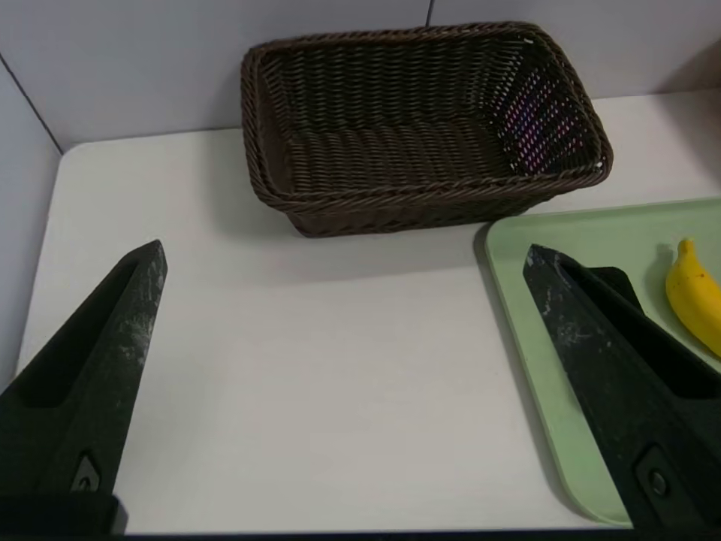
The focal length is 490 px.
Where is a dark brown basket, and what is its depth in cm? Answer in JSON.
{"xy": [421, 126], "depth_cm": 53.7}
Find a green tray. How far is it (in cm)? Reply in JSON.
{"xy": [625, 237], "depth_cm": 46.5}
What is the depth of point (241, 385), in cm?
40.1
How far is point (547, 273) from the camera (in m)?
0.113
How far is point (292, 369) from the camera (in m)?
0.407
